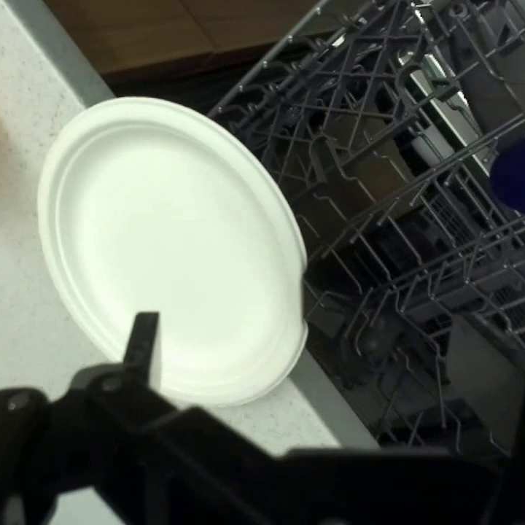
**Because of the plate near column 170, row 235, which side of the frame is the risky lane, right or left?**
Left.

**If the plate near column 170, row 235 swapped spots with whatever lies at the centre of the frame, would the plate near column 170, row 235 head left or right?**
Right.

